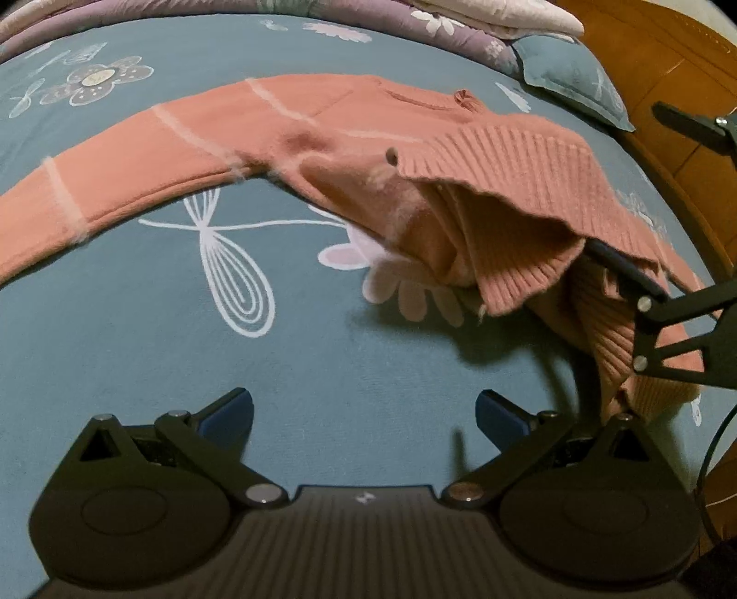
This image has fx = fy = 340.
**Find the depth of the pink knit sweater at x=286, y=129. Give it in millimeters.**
255 mm

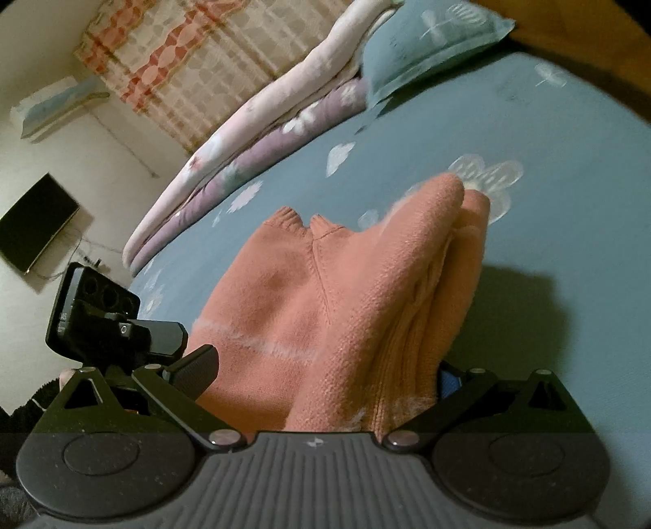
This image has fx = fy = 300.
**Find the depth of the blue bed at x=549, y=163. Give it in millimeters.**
242 mm

